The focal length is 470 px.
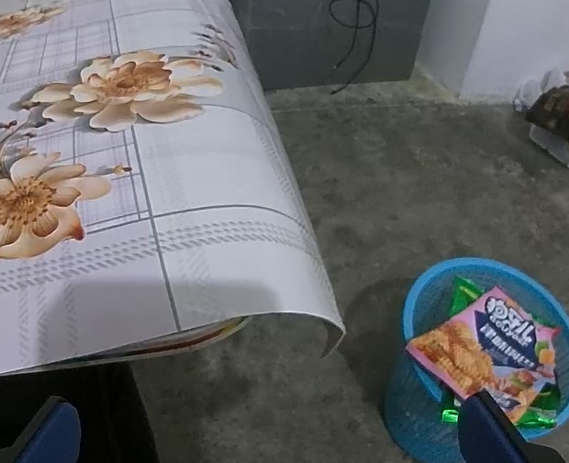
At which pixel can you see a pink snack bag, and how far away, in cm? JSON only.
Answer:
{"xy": [485, 356], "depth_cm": 48.3}

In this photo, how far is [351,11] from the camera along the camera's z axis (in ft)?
3.775

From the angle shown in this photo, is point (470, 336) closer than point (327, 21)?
Yes

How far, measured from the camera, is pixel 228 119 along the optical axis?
0.280 meters

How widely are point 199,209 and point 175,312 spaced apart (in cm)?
5.8

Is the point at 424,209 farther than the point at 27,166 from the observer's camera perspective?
Yes

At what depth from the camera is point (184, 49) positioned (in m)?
0.345

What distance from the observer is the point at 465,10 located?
1222 millimetres

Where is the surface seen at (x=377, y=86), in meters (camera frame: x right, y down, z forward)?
(0.284, -0.444, 1.369)

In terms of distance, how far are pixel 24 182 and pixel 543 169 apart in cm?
131.1

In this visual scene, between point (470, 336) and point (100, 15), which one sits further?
point (470, 336)

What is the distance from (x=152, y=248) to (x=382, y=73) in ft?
4.240

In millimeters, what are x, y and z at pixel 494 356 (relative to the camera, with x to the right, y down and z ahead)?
(240, 138, 485)

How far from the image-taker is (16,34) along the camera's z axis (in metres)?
0.377

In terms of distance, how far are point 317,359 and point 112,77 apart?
0.538 meters

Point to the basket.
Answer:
[420, 405]

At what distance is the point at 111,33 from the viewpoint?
0.369 meters

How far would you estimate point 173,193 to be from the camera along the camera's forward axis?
0.223 m

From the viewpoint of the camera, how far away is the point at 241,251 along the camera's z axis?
0.668 ft
